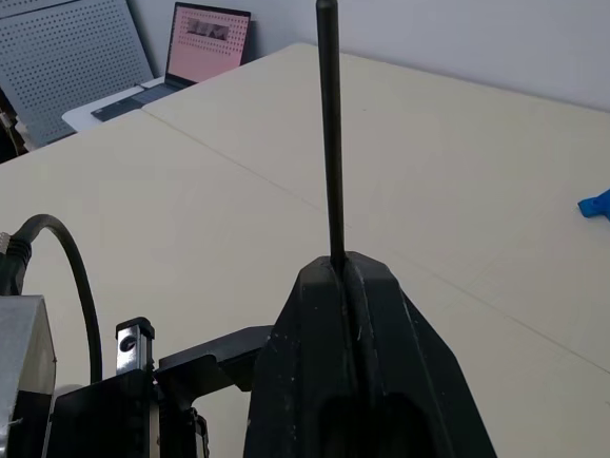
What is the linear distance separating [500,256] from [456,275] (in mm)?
47

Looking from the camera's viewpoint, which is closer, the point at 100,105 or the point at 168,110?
the point at 168,110

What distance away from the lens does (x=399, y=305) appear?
7.2cm

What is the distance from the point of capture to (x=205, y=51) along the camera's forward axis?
1032mm

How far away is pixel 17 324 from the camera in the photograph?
0.315 ft

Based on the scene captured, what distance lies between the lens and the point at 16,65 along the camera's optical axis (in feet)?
3.825

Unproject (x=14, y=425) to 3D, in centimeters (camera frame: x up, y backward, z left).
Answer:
(-4.0, -8.3, 6.0)

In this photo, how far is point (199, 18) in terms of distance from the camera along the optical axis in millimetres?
1028

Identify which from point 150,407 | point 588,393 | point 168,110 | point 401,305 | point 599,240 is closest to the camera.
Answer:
point 401,305

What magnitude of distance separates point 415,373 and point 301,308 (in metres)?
0.021

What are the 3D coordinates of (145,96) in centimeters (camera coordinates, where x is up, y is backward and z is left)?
(34.4, -107.4, 41.4)

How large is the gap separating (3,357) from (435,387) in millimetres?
90

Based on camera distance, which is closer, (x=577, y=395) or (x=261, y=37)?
(x=577, y=395)

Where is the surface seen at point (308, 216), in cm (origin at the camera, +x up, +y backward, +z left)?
(1.2, -43.8, -0.3)

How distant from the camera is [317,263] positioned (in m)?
0.087

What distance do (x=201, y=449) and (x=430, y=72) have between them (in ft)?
2.234

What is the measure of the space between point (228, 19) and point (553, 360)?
96.1 cm

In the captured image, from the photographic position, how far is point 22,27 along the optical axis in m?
1.136

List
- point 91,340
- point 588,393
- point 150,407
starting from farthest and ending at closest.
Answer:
1. point 588,393
2. point 91,340
3. point 150,407

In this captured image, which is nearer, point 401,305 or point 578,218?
point 401,305

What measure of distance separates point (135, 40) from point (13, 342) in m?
1.474

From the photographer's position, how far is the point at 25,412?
0.093m

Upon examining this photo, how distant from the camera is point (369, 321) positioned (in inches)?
2.68
